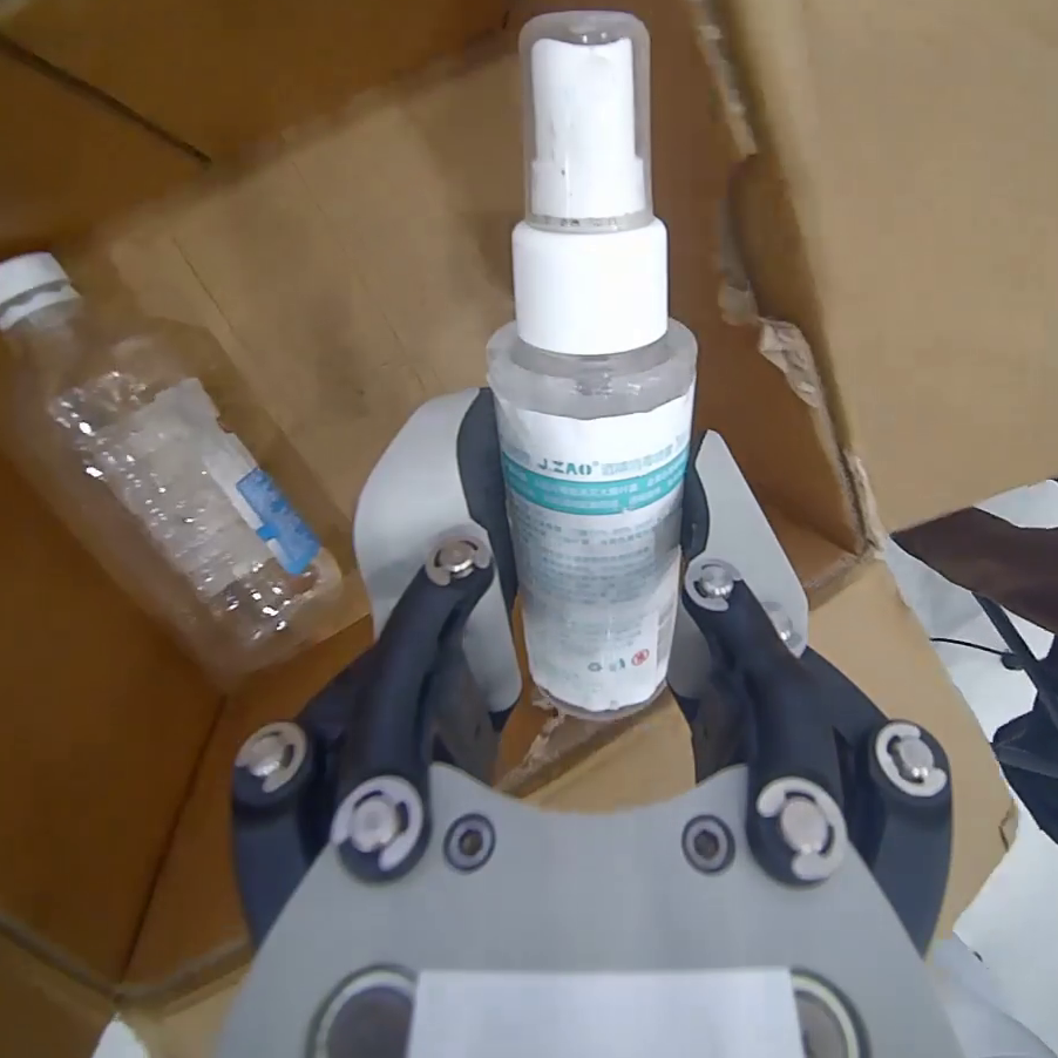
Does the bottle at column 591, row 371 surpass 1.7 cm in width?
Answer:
yep
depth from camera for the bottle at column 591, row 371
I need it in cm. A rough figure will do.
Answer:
10 cm
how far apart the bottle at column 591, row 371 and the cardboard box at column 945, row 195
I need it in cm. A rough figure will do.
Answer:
13 cm
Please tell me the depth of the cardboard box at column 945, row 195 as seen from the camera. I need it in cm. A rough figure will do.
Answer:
15 cm
